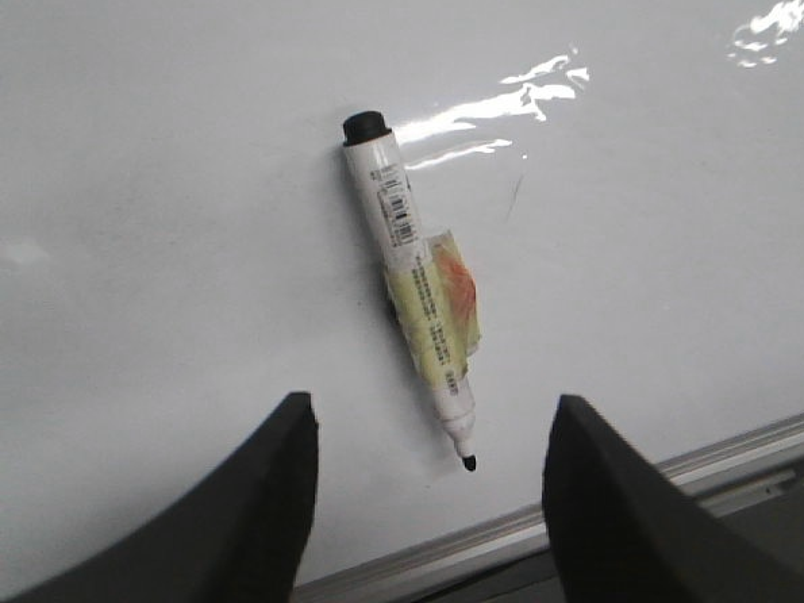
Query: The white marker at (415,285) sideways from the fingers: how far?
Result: 4 mm to the left
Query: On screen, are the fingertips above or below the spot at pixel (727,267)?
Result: below
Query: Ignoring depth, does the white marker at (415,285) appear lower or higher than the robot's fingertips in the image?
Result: higher
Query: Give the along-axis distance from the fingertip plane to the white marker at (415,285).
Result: 94 mm
